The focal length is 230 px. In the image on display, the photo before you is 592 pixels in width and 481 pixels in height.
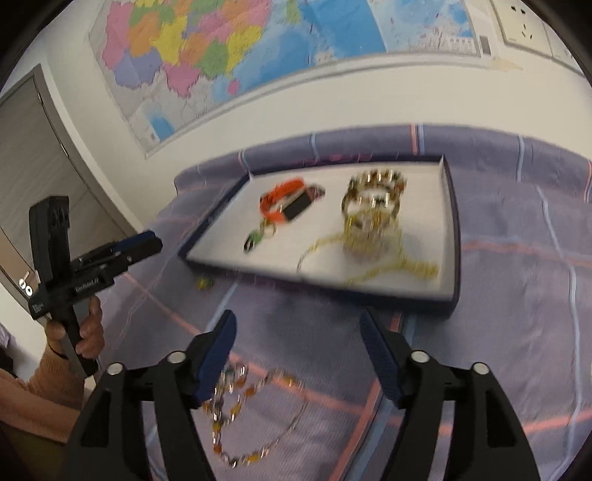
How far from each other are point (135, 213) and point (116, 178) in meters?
0.30

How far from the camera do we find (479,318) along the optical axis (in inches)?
4.61

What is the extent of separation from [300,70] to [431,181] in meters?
0.25

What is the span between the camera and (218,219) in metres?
0.31

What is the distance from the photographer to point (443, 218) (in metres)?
0.18

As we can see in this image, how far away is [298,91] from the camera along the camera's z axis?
0.30 metres

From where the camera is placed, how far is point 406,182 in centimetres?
23.1

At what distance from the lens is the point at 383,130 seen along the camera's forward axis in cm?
27.7

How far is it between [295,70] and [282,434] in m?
0.43

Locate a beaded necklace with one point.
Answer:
(236, 407)

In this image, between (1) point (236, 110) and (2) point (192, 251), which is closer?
(2) point (192, 251)

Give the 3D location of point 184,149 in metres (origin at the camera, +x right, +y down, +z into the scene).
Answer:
(-0.310, -0.293, 0.518)

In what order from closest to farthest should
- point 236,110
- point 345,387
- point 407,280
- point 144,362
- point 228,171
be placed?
point 345,387 → point 407,280 → point 144,362 → point 236,110 → point 228,171

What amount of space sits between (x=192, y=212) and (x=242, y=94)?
247mm

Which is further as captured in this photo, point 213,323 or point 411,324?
point 213,323

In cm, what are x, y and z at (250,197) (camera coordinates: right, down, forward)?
(-7.3, -9.1, 34.2)

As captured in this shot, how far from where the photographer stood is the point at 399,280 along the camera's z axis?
0.542 ft

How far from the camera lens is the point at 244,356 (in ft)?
0.56
